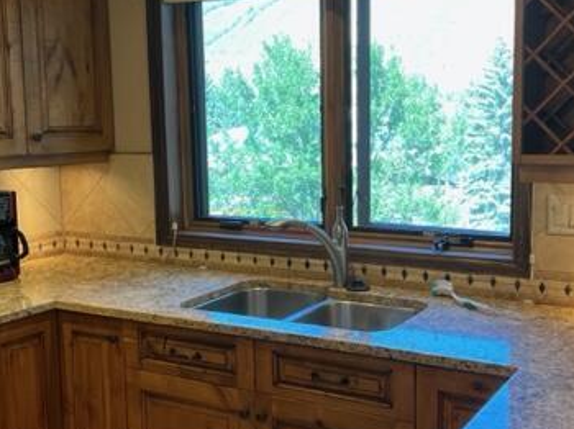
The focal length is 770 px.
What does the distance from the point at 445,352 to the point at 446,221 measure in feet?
2.67

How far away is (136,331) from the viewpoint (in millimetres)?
2523

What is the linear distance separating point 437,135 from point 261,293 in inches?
33.9

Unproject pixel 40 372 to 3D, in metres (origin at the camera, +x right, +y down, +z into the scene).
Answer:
(-0.84, 0.54, 2.63)

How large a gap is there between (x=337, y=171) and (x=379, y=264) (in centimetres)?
39

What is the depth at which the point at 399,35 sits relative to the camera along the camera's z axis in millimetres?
2712

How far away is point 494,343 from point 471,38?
42.4 inches

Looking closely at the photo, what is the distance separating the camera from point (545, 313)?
2320mm

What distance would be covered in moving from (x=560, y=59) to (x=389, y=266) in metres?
0.94

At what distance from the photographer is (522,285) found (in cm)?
246

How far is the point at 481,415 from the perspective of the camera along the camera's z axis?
1.55 metres

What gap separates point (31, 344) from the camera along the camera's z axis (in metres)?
2.60

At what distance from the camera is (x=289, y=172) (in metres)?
3.00

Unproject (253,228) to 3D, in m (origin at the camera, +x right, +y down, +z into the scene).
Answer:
(-0.13, 0.06, 3.08)

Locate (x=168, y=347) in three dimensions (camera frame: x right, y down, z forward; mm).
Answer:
(-380, 428, 2473)

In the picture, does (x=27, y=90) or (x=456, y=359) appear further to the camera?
(x=27, y=90)

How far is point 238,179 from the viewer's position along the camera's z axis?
3151mm

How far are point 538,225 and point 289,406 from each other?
3.18 ft

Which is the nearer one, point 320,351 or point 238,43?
point 320,351

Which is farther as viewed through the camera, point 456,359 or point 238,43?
point 238,43

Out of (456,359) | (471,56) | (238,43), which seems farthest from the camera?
(238,43)

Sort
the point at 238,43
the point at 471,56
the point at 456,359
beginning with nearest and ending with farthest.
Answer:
the point at 456,359 < the point at 471,56 < the point at 238,43

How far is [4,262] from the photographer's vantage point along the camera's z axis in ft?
9.58
